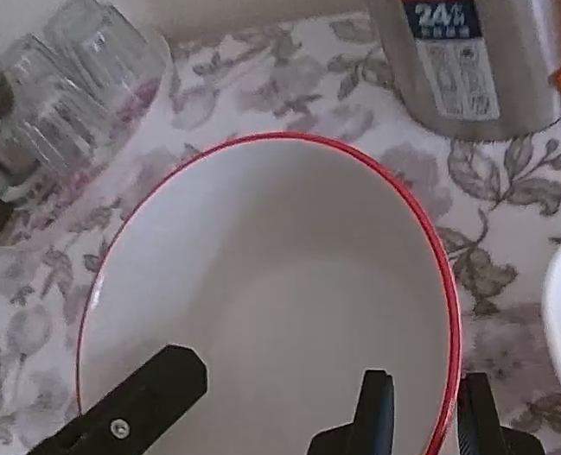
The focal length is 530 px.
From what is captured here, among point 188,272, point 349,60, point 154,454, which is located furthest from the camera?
point 349,60

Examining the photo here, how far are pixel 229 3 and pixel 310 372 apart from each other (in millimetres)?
415

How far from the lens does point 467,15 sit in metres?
0.225

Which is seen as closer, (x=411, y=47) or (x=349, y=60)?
(x=411, y=47)

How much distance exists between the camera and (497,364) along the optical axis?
0.227m

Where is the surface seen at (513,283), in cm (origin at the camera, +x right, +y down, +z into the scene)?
(11.3, 2.8, 24.1)

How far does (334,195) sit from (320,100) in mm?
248

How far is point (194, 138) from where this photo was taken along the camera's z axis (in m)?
0.426

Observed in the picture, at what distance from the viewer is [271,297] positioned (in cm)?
18.3

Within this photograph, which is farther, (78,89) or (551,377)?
(78,89)

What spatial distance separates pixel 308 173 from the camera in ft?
0.486

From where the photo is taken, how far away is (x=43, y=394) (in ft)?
1.185

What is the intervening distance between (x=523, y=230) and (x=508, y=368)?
0.075 meters

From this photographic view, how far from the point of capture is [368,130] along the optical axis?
342mm

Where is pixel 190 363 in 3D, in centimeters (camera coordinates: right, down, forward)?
(-2.9, 4.0, 15.8)

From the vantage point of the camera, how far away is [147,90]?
18.81 inches

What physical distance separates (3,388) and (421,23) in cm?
41.1

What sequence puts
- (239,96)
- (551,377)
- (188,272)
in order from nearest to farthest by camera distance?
1. (188,272)
2. (551,377)
3. (239,96)

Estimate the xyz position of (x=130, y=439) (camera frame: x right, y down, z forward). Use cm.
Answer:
(-4.2, 5.4, 13.0)

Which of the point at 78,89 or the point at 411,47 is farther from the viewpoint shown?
the point at 78,89

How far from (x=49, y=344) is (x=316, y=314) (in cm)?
29.5

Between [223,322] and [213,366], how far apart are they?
1.6 cm

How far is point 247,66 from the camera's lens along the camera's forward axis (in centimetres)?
44.7
